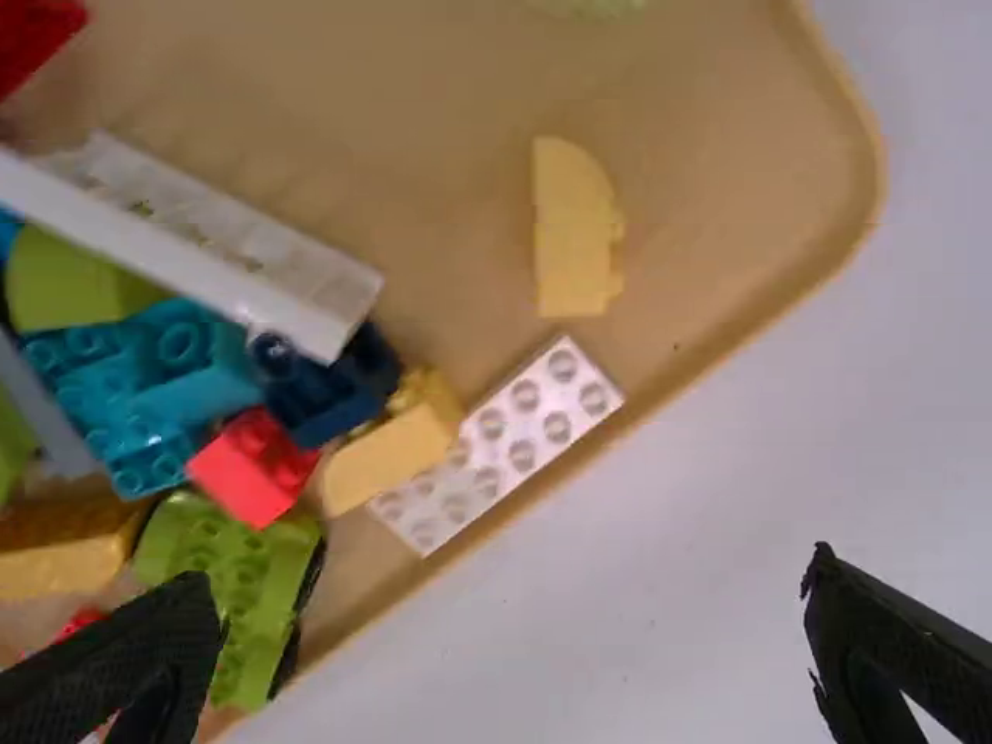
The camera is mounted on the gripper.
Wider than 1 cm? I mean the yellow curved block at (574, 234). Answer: Yes.
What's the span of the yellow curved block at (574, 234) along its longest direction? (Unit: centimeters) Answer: Probably 4.7 cm.
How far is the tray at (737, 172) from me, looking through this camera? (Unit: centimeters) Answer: About 18.8 cm from the camera.
